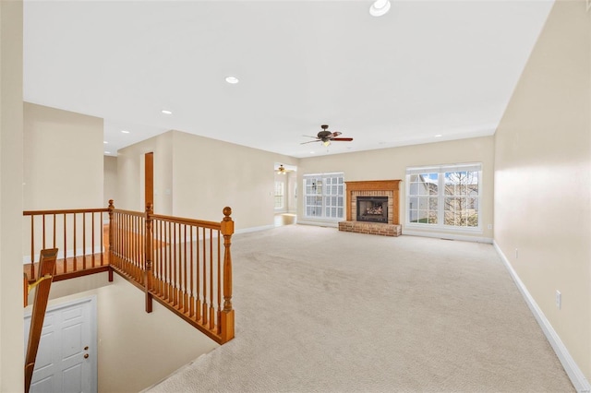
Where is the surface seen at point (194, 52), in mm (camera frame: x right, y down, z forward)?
(-1065, -1522, 2408)

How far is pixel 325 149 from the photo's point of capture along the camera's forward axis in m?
7.69

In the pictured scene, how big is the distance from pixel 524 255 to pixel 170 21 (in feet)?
14.7

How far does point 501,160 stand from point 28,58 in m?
7.03

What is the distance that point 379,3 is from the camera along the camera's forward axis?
1748 mm

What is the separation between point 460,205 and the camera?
6.17 meters

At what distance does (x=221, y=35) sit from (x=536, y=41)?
9.90 feet

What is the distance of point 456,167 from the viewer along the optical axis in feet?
20.2

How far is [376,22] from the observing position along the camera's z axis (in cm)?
198

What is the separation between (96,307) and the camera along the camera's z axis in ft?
13.0

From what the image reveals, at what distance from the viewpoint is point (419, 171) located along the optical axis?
263 inches

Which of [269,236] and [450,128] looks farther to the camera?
[269,236]

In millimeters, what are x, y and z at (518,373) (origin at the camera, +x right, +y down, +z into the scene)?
(1536, 1218, 1574)

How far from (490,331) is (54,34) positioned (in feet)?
15.8

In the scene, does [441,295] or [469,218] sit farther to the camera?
[469,218]

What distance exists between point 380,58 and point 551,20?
132 cm

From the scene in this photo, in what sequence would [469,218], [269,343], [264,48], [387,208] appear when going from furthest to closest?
[387,208], [469,218], [264,48], [269,343]

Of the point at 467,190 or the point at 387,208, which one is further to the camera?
the point at 387,208

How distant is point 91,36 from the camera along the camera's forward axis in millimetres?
2162

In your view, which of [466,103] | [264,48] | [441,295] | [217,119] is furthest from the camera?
[217,119]

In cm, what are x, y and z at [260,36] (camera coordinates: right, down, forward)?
(-33, -151, 215)

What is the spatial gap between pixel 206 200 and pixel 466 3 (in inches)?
230

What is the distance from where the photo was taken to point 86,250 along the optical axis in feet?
14.0
